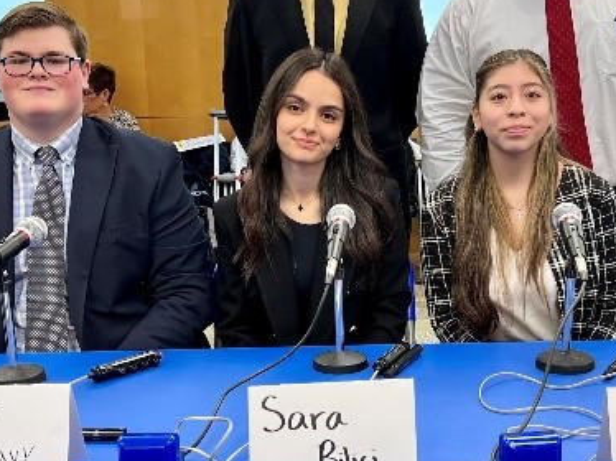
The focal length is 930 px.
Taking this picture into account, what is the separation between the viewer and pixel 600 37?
8.44 feet

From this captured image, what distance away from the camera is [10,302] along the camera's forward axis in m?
1.59

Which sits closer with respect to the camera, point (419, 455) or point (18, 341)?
point (419, 455)

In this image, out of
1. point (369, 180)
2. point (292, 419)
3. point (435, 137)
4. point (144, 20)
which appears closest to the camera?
point (292, 419)

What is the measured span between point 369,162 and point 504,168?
0.30m

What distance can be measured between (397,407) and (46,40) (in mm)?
1225

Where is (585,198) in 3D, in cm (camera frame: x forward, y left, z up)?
(196, -59, 7)

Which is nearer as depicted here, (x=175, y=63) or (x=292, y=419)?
(x=292, y=419)

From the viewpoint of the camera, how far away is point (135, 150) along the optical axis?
82.3 inches

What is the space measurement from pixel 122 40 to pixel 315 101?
464 cm

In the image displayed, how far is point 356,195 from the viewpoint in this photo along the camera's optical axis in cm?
204

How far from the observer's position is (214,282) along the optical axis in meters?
2.12

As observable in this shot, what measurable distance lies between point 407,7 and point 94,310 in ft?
4.52

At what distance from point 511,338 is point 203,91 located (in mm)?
4777

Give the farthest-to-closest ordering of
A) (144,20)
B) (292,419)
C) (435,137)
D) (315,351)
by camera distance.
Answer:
1. (144,20)
2. (435,137)
3. (315,351)
4. (292,419)

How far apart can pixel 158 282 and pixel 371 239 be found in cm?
47

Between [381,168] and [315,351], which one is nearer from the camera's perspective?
[315,351]

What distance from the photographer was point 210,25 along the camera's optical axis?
250 inches

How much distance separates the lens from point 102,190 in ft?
6.59

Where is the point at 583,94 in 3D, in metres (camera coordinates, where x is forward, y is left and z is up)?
(2.59, -0.78, 0.38)

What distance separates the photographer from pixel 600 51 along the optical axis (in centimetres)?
258

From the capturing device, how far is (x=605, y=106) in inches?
102

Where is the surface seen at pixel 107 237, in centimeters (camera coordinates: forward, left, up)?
(199, 42, -2)
